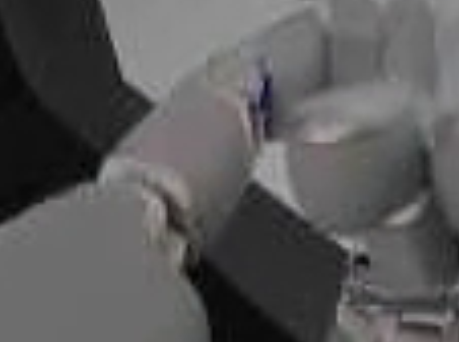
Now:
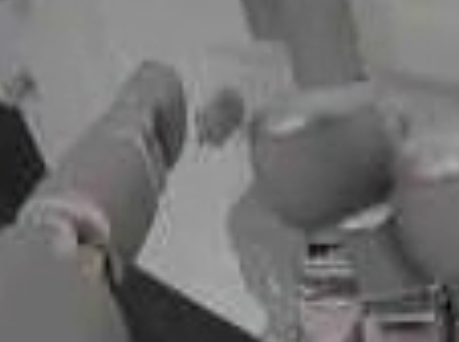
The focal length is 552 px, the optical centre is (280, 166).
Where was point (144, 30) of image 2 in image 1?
out of view
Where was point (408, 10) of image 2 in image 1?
out of view
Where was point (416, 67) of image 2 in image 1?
out of view
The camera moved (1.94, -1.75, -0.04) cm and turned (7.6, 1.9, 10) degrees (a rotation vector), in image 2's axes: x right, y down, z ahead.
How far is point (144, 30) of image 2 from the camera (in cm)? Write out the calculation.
Same point in image 1: out of view, so can't triangulate
Depth by eye ≈ 21.3 cm
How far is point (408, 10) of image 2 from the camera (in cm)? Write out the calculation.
Same point in image 1: out of view, so can't triangulate
Depth by eye ≈ 13.4 cm
